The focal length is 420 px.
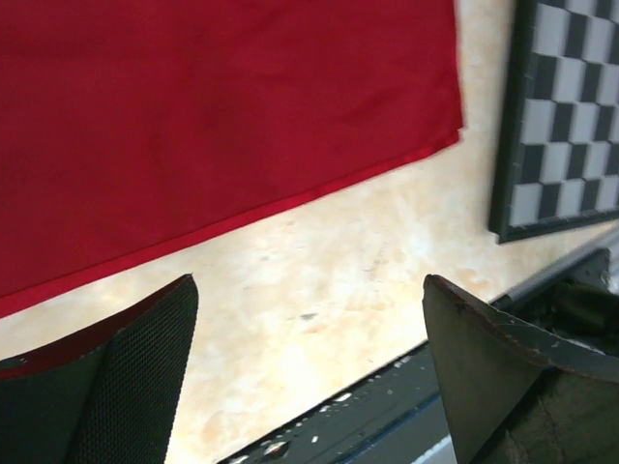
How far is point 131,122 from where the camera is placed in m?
0.215

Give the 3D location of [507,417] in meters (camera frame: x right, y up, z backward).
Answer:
(0.041, -0.038, -0.085)

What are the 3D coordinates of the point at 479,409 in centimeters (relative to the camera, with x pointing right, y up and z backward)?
(4.1, -4.3, -10.0)

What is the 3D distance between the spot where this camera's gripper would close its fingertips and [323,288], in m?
0.158

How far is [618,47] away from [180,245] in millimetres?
432

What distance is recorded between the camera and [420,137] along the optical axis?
31.7cm

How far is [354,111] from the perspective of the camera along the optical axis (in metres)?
0.282

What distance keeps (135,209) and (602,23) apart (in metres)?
0.418

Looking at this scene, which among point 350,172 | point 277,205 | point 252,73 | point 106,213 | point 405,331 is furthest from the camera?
point 405,331

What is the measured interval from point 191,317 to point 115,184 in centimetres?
11.3

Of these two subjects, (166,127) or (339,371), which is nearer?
(166,127)

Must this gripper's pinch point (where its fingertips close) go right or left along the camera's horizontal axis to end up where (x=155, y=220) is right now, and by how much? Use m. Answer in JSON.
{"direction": "left", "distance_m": 0.087}

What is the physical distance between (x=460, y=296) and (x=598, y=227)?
473mm

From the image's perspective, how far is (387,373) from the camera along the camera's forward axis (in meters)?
0.360

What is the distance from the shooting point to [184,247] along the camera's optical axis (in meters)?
0.245

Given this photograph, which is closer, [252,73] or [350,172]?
[252,73]

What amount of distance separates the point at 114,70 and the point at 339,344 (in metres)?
0.239

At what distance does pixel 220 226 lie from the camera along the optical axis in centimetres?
25.3

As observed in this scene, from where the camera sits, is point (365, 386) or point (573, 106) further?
point (573, 106)

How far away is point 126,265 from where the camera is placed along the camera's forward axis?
9.08 inches

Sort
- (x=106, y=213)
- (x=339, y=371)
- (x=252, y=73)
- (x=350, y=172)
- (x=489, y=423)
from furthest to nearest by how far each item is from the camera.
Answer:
(x=339, y=371)
(x=350, y=172)
(x=252, y=73)
(x=106, y=213)
(x=489, y=423)

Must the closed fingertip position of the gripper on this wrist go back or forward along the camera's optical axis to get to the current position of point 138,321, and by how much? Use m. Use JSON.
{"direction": "back", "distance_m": 0.049}

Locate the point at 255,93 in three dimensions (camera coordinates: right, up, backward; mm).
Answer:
(-32, 81, -245)

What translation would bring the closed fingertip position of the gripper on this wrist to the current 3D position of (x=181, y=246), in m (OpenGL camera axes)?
(-0.075, 0.011, -0.095)

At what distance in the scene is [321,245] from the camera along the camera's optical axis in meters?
0.296

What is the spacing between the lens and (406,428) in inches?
15.22

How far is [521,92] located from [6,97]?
0.348m
